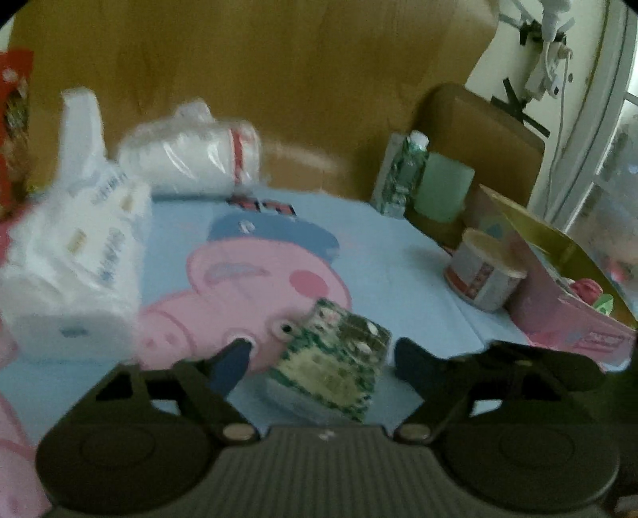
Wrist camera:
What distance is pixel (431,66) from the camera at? It's 34.1 centimetres away.
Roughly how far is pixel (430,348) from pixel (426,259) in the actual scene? Approximately 13.8 centimetres.
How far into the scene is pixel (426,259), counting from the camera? Somewhere near 32.2 centimetres.
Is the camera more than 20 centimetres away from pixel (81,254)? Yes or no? No
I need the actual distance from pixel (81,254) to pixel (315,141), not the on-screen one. 35.0 centimetres or so.
